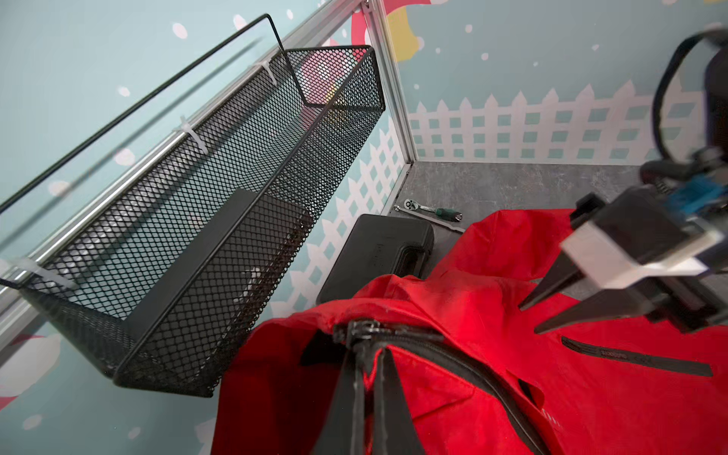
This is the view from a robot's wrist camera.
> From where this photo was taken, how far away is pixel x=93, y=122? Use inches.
9.9in
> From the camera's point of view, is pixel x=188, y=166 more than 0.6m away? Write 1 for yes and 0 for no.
0
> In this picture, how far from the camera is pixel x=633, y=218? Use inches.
5.2in
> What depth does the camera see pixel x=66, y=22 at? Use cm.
23.0cm
